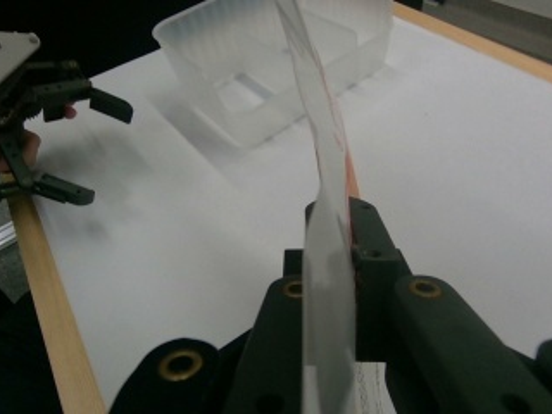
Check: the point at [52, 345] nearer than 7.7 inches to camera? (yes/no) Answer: No
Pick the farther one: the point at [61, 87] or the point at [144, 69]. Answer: The point at [144, 69]
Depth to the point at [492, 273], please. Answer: 10.5 inches
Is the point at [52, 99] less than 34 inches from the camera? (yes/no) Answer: Yes
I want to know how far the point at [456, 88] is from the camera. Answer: 15.6 inches
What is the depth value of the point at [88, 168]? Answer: 16.1 inches
